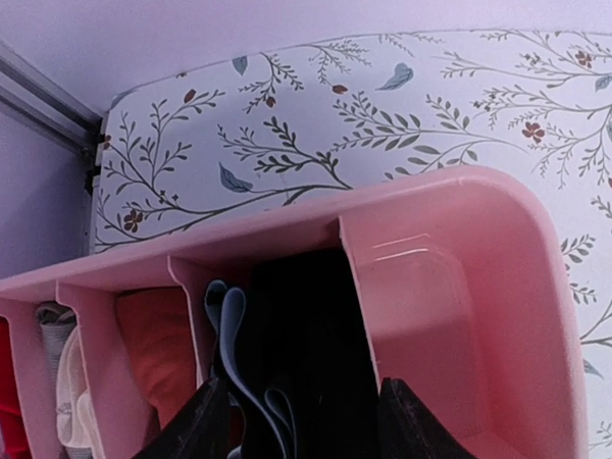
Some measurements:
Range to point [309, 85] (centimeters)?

About 20.7 cm

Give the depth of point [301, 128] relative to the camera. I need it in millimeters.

About 202 mm

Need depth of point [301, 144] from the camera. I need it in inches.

About 7.8 in

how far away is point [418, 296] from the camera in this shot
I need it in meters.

About 0.169 m

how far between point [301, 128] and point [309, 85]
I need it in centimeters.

About 3.1 cm

